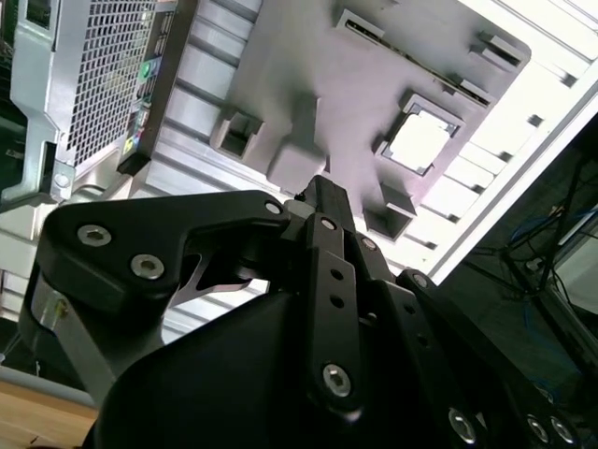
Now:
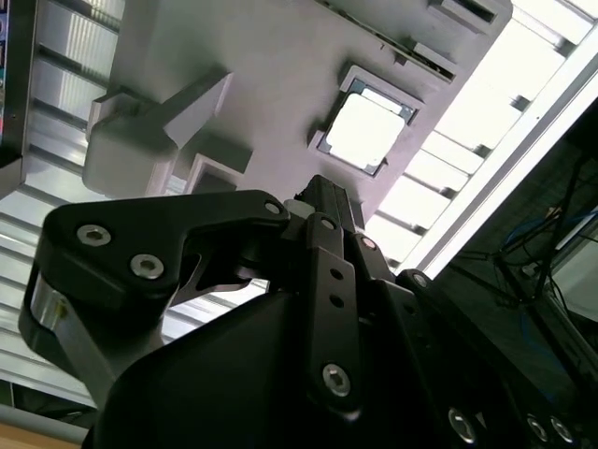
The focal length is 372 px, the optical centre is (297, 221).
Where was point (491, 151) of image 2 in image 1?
[512, 156]
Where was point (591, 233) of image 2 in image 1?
[592, 230]
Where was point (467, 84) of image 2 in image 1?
[496, 107]
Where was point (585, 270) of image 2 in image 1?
[586, 265]
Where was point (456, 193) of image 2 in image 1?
[483, 189]
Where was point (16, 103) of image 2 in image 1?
[154, 120]
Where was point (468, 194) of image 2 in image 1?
[491, 191]
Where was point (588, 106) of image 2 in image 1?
[589, 120]
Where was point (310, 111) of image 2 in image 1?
[377, 127]
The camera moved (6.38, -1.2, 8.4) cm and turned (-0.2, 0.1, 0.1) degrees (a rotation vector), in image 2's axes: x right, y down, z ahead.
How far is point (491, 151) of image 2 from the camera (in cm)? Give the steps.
In image 1: (512, 156)
Lens distortion: small
Corrected for the turn = (512, 156) rotated by (0.2, -0.1, -0.1) degrees = (511, 154)
Parallax in x = 511 - 491 = 20 px
Pixels from centre = 511 - 297 = 214 px
Depth = (focal length × move right - pixels from centre × move ahead) / parallax = (372 × 6.38 - 214 × 8.4) / 20 = (2373.36 - 1797.6) / 20 = 575.76 / 20 = 28.8 cm
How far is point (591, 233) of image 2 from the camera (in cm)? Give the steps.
In image 1: (592, 230)
Lens distortion: small
Corrected for the turn = (592, 230) rotated by (0.2, -0.1, -0.1) degrees = (591, 228)
Parallax in y = 228 - 233 = -5 px, too small to triangulate
Depth ≈ 110.0 cm
